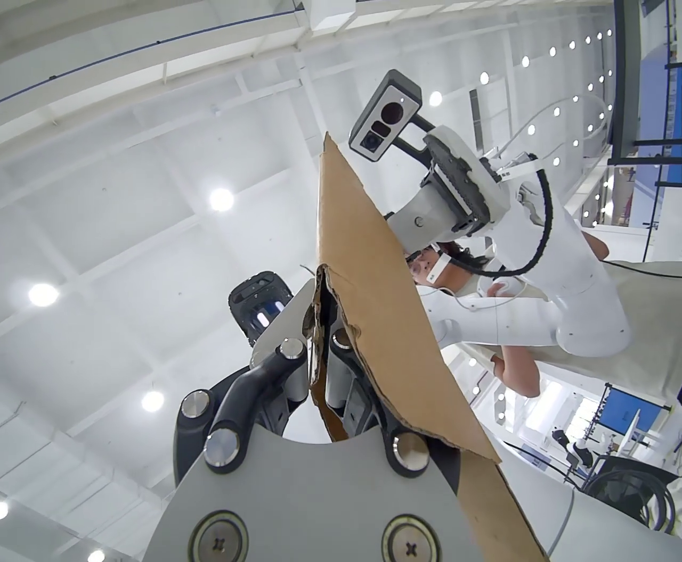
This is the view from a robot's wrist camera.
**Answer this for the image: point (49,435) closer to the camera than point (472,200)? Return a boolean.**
False

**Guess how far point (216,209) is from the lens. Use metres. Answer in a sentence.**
The estimated depth of point (216,209) from the camera is 3.77 m.

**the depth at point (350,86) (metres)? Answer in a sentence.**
The camera sees point (350,86) at a depth of 3.48 m.

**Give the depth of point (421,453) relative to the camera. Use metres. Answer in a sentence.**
Seen from the camera, point (421,453) lies at a depth of 0.05 m.

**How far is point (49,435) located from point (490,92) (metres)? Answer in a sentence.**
Point (49,435) and point (490,92) sit about 8.61 m from each other.

